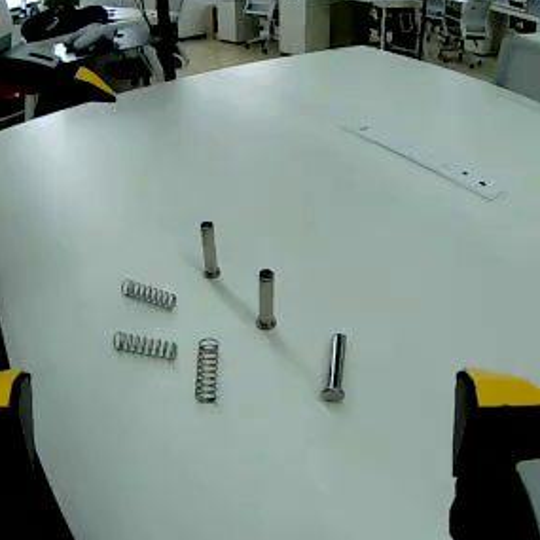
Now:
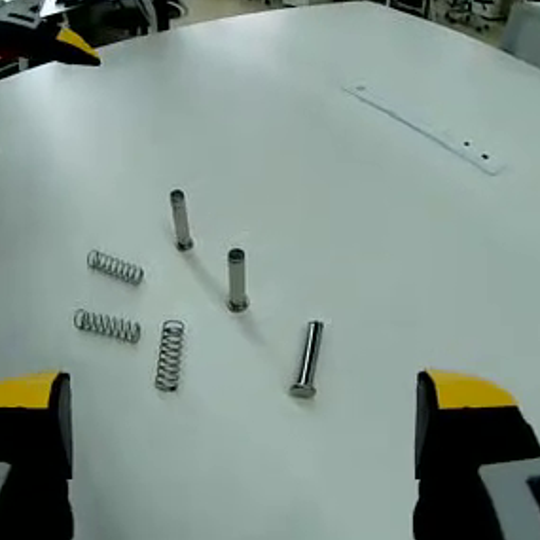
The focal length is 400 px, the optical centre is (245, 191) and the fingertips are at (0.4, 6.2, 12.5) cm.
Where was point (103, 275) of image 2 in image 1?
[137, 302]
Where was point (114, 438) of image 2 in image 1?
[155, 448]
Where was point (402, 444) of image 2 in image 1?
[439, 442]
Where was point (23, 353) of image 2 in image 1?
[65, 374]
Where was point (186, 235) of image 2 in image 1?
[214, 264]
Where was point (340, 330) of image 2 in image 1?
[359, 340]
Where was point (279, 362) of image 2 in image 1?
[308, 372]
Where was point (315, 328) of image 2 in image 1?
[339, 340]
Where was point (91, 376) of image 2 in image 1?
[132, 391]
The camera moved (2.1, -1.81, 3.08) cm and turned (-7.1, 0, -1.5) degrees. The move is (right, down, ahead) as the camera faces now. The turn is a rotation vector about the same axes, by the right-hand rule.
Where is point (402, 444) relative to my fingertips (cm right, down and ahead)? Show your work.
Same point in image 1: (439, 442)
Lens distortion: large, but it mostly cancels out here
Corrected for the turn = (439, 442) rotated by (7.1, 0, 1.5) degrees = (421, 382)
Disparity in y = 382 - 444 = -62 px
Pixels from centre = 382 - 191 = 191 px
Depth = (focal length * move down - pixels from centre * move ahead) / disparity = (400 * (-1.81) - 191 * 3.08) / (-62) = (-724 - 588.28) / (-62) = -1312.28 / (-62) = 21.2 cm
Right of the camera ~ 10.4 cm
Down from the camera ~ 16.8 cm
Offset = (right, down, depth) - fingertips = (10.4, 16.8, 21.2) - (0.4, 6.2, 12.5) = (10.0, 10.6, 8.7) cm
Would the fingertips close on that exact spot? no
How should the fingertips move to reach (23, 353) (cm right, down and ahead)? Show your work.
Same point in image 1: (65, 374)
Lens distortion: too large to triangulate
Depth by eye ~ 25.8 cm
Right of the camera ~ -17.3 cm
Down from the camera ~ 12.6 cm
Offset = (right, down, depth) - fingertips = (-17.3, 12.6, 25.8) - (0.4, 6.2, 12.5) = (-17.7, 6.4, 13.3) cm
Would the fingertips close on that exact spot? no
